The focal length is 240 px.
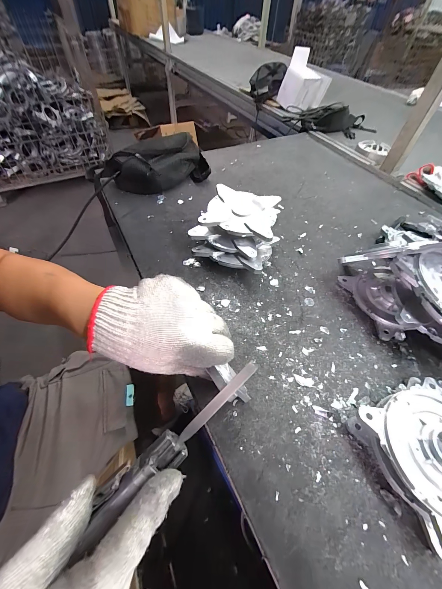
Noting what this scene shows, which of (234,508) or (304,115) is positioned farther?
(304,115)

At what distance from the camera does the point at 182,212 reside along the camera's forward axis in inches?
23.07

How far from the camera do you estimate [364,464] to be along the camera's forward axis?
30.1cm

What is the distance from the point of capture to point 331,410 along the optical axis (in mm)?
337

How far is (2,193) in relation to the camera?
1.57 m

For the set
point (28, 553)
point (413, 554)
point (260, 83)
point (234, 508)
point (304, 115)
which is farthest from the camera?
point (260, 83)

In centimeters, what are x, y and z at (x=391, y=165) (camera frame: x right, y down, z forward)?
(49.3, -37.3, 68.7)

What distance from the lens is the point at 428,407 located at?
1.022ft

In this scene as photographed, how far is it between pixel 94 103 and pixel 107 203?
5.224 feet

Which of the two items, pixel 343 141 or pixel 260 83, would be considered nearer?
pixel 343 141

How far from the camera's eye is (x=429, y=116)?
0.58 meters

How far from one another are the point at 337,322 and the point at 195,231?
314 mm

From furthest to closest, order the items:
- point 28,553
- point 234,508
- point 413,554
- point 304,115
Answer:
1. point 304,115
2. point 234,508
3. point 413,554
4. point 28,553

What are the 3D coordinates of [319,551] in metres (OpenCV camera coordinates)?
(0.106, 0.275, 0.254)

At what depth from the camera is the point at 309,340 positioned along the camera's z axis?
15.76 inches

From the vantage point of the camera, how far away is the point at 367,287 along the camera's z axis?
0.46m

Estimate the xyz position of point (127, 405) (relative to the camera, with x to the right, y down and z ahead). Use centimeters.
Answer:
(-18.9, 22.5, 48.1)

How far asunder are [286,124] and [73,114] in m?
1.43

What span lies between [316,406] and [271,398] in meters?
0.07

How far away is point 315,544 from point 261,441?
0.11 meters

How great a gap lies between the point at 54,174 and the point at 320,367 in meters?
2.06

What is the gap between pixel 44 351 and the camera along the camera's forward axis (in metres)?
1.06

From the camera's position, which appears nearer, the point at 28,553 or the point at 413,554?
the point at 28,553
